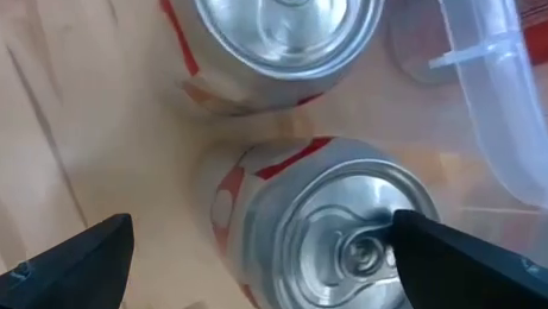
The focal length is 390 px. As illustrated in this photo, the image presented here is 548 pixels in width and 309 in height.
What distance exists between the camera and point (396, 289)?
0.367 ft

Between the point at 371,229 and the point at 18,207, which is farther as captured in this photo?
the point at 18,207

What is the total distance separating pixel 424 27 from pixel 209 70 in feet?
0.644

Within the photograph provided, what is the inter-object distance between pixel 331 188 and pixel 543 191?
47 mm

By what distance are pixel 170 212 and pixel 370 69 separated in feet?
0.480

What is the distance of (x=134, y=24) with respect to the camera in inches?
7.85

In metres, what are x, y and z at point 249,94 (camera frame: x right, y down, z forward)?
(-0.007, -0.016, 0.107)

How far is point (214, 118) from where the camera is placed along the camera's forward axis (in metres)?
0.214

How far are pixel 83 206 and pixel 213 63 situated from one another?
136 mm

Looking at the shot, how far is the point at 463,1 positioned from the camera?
0.295 ft

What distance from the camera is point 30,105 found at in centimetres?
18.4

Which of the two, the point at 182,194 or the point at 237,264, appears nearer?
the point at 237,264

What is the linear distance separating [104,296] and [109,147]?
0.130 m

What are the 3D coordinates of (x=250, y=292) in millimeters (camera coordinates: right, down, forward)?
(-7, 41, 114)

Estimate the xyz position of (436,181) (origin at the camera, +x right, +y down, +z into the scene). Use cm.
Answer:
(10.5, 1.8, 26.3)

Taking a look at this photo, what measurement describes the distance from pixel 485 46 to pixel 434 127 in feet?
0.593

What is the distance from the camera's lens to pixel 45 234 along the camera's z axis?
0.188 meters

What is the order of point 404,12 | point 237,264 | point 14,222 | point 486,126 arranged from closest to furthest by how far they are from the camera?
point 486,126 < point 237,264 < point 14,222 < point 404,12

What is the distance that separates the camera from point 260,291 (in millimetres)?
107

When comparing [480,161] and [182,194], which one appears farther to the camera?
[480,161]

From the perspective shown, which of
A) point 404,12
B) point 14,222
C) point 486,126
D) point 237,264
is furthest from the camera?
point 404,12

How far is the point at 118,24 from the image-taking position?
0.197m

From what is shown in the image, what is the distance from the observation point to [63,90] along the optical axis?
0.189 m
